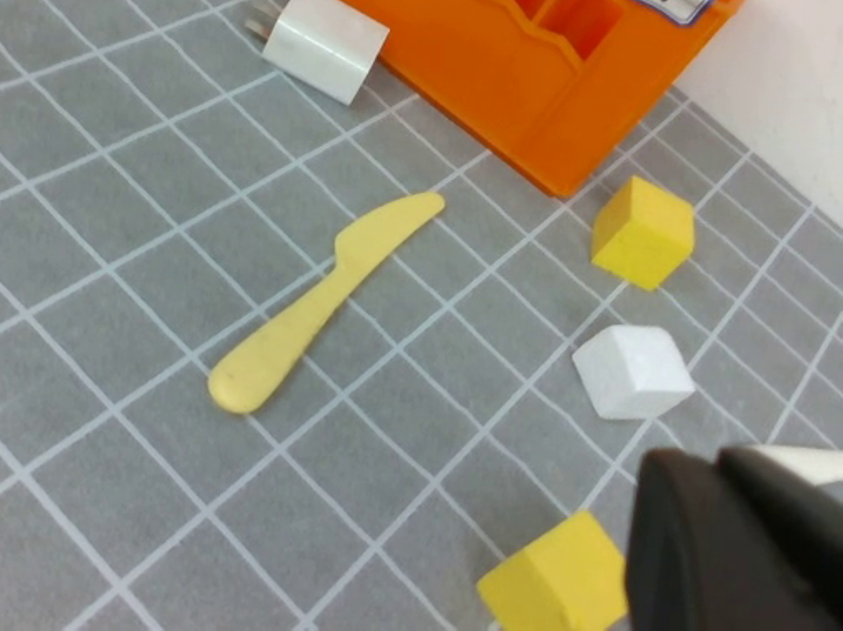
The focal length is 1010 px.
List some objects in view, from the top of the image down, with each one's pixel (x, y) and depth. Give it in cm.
yellow cube: [645, 232], 46.7 cm
white cube: [627, 372], 41.5 cm
yellow knife: [247, 377], 35.9 cm
yellow cube: [570, 578], 32.9 cm

